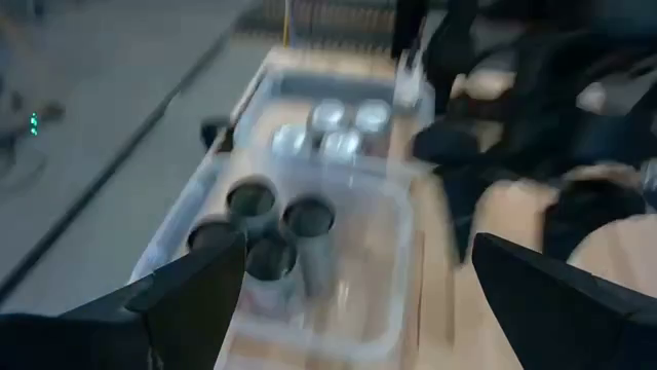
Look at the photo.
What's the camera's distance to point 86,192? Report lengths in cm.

169 cm

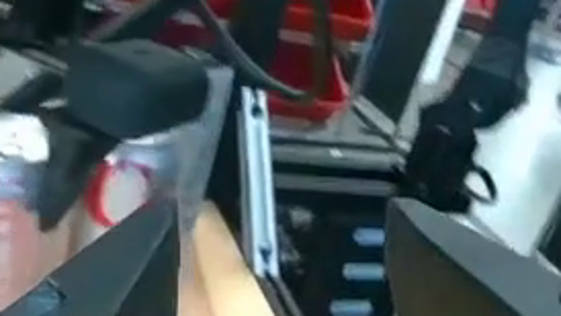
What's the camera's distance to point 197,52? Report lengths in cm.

44 cm

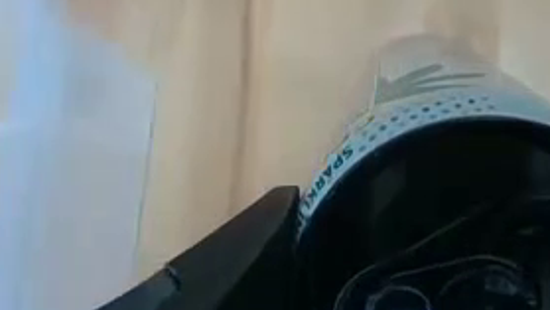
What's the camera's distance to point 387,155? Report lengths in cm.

9 cm

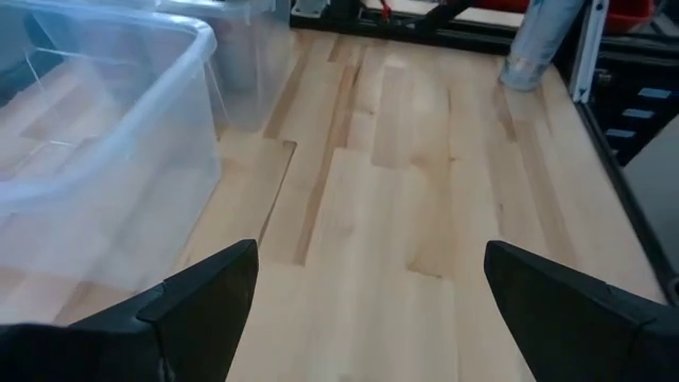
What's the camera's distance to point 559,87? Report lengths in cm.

51 cm

